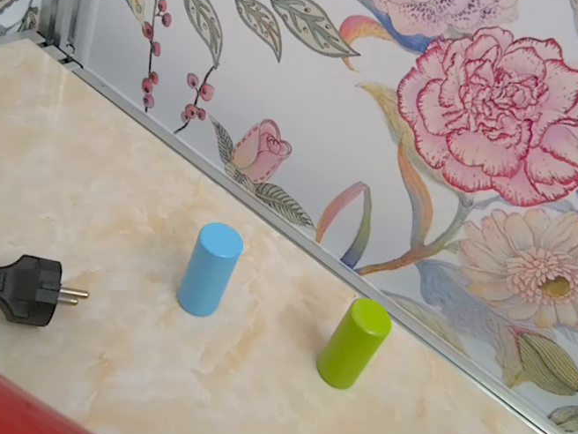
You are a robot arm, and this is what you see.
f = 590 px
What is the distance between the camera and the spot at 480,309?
about 53.0 cm
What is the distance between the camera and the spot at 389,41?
about 47.5 cm
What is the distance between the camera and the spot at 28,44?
about 55.4 cm
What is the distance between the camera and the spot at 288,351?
about 42.0 cm
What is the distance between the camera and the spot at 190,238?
about 45.7 cm
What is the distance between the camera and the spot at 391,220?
about 53.7 cm
